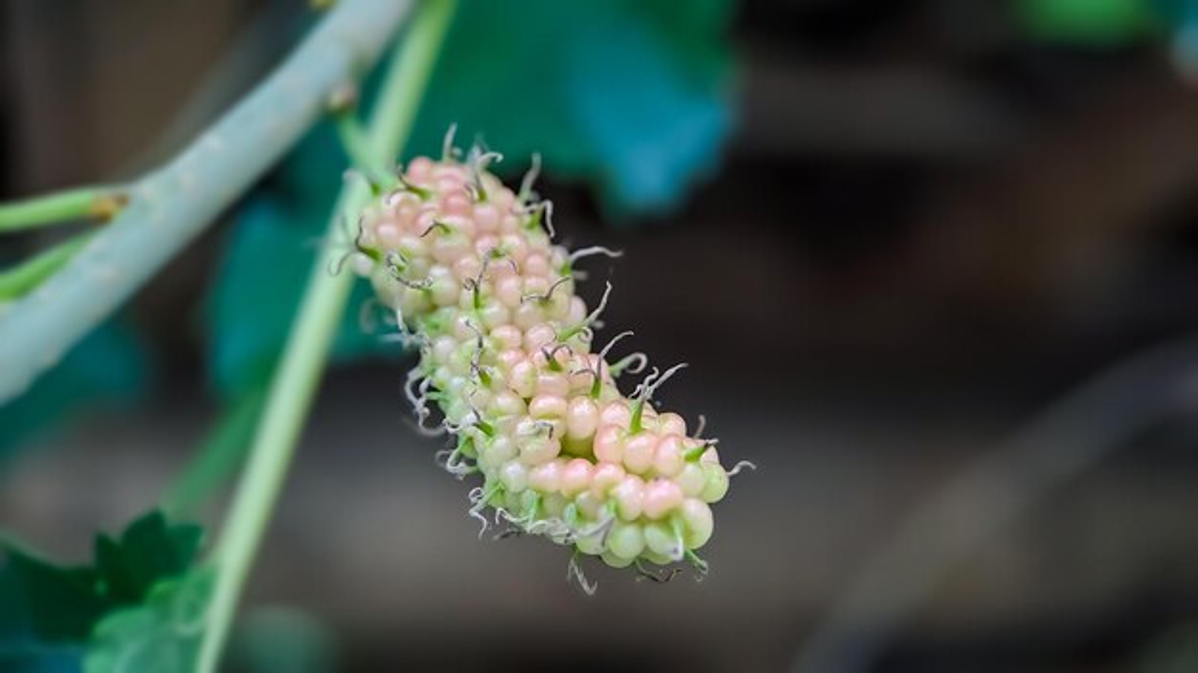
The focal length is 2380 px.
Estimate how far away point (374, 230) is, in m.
0.139
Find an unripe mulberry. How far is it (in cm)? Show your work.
Pixel: (532, 369)
Opposite edges: (399, 174), (666, 561)
Apparent size = sqrt((666 - 399)^2 + (561 - 174)^2) = 470 px
Real size: about 2.6 cm
Distance from the camera = focal length * real size / apparent size = 2380 * 2.6 / 470 = 13.2 cm
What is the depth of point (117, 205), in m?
0.147
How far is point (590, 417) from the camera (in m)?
0.127
